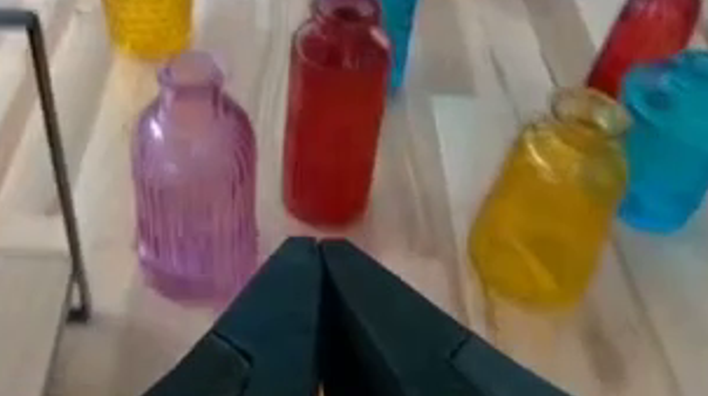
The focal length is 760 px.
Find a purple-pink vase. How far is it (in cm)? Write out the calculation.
Position in the image: (195, 137)
Endpoints: (135, 179), (254, 176)
Size in pixels = √((254 − 135)² + (179 − 176)²) = 119 px
Actual size ≈ 5.6 cm
Depth = focal length × actual size ÷ size in pixels = 760 × 5.6 ÷ 119 = 35.8 cm
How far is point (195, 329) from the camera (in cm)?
38.3
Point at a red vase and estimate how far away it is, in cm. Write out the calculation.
Position in the image: (650, 36)
Endpoints: (630, 0), (693, 32)
Size in pixels = √((693 − 630)² + (32 − 0)²) = 71 px
Actual size ≈ 4.3 cm
Depth = focal length × actual size ÷ size in pixels = 760 × 4.3 ÷ 71 = 46.0 cm
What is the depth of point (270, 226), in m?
0.434
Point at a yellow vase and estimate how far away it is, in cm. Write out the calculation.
Position in the image: (540, 230)
Endpoints: (513, 301), (594, 91)
Size in pixels = √((594 − 513)² + (301 − 91)²) = 225 px
Actual size ≈ 11.6 cm
Depth = focal length × actual size ÷ size in pixels = 760 × 11.6 ÷ 225 = 39.2 cm
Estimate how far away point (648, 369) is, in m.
0.371
